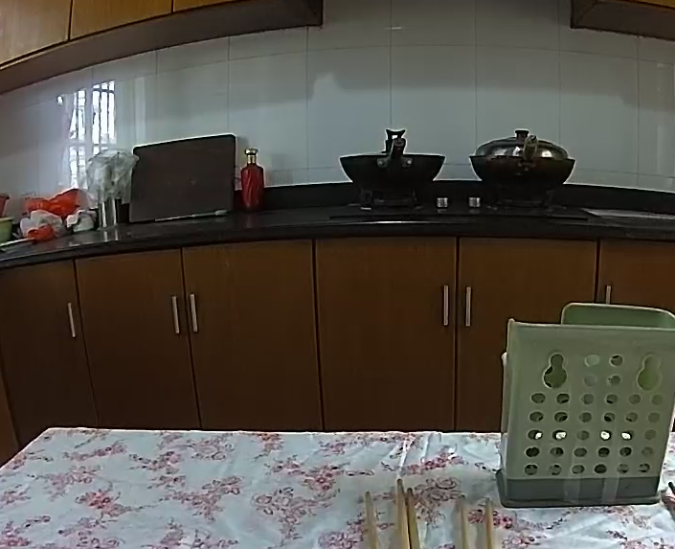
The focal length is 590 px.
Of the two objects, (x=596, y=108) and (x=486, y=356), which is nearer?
(x=486, y=356)

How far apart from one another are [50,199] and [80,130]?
303 millimetres

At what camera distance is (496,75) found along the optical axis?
77.12 inches

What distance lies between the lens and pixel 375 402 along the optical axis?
5.249 ft

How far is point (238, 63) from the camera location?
2099 mm

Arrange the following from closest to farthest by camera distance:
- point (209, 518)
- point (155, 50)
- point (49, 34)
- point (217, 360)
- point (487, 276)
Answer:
1. point (209, 518)
2. point (487, 276)
3. point (217, 360)
4. point (49, 34)
5. point (155, 50)

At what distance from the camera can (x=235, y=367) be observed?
5.387ft

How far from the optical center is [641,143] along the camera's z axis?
1.899 meters

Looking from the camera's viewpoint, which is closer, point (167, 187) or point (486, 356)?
point (486, 356)

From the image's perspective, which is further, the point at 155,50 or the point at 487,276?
the point at 155,50

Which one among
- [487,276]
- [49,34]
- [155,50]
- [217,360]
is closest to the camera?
[487,276]

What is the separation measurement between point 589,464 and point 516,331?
11.8cm

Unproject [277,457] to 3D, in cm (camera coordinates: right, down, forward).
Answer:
(-5.6, 15.8, 50.0)

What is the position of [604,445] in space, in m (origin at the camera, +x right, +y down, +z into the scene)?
(0.191, 0.118, 0.377)

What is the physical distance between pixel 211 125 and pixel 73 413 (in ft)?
3.679

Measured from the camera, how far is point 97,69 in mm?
2195

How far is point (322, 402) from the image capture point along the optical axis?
1.622m

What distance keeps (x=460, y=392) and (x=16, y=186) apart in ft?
6.748

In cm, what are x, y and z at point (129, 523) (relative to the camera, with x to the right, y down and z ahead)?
(-16.4, 17.8, 39.9)

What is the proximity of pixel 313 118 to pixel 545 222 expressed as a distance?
3.168 feet

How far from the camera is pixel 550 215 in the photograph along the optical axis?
1597 millimetres

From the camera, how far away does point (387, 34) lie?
199.9 centimetres

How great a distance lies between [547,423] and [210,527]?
25.4 cm
